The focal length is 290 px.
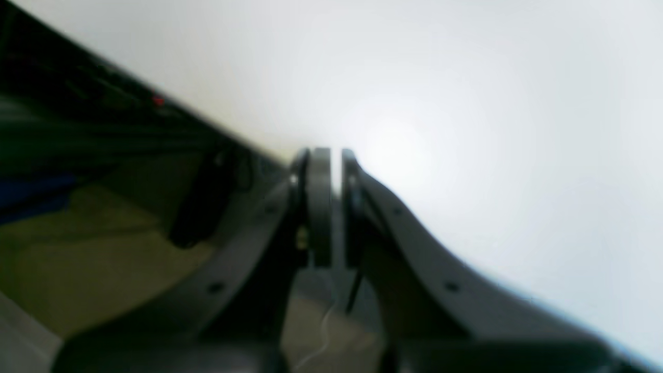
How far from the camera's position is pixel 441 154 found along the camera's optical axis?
0.162 m

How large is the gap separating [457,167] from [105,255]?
101.5cm

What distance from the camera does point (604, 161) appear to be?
0.159 m

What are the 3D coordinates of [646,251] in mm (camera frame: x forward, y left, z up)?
(164, -185, -38)

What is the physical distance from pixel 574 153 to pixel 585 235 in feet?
0.158

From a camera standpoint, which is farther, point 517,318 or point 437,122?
point 437,122

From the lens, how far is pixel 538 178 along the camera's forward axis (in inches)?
6.31

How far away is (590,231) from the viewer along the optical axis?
0.163 metres

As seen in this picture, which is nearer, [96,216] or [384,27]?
[384,27]

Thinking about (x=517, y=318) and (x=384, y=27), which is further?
(x=384, y=27)

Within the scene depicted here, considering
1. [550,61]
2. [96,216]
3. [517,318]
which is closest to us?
[517,318]

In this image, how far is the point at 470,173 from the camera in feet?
0.533

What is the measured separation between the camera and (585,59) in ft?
0.498

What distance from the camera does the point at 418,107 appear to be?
0.159 meters

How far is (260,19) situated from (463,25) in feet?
0.359

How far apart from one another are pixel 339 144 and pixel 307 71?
0.142ft

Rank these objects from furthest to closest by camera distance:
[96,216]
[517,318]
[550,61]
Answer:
[96,216], [550,61], [517,318]

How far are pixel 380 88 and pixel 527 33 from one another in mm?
84

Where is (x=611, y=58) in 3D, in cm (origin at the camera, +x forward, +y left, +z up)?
(15.4, -15.4, 7.0)

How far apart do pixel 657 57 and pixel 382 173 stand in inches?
6.49

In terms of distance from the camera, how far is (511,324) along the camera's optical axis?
48 millimetres

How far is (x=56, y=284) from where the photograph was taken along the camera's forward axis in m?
0.847

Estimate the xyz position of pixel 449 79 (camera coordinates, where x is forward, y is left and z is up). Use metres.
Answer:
(0.157, -0.065, 0.059)
